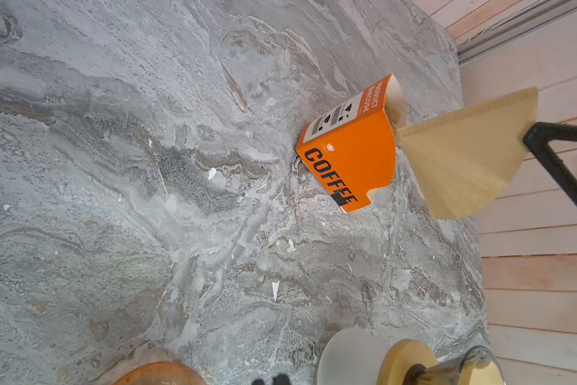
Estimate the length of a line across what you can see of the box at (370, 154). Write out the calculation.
Actual span: about 9.7 cm
Edge pixels: (339, 105), (389, 183)
Span in the image = sqrt((389 - 339)^2 + (183 - 105)^2) = 93 px
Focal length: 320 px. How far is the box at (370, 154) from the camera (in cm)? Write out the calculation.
Distance = focal length * actual span / span in the image = 320 * 9.7 / 93 = 33.4 cm
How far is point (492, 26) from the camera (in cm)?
70.3
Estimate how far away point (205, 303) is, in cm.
29.6
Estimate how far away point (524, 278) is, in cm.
66.8
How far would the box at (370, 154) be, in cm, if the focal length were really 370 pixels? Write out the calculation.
Distance = focal length * actual span / span in the image = 370 * 9.7 / 93 = 38.6 cm
